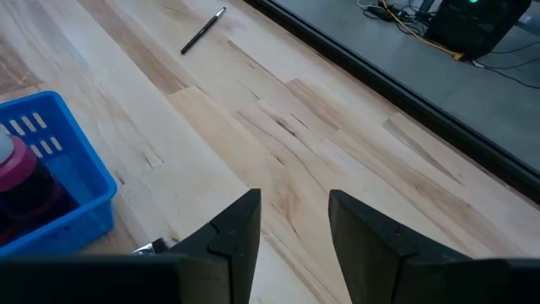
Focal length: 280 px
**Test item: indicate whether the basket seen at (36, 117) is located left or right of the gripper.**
Left.

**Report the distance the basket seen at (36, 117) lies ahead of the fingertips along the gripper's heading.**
11.2 centimeters.

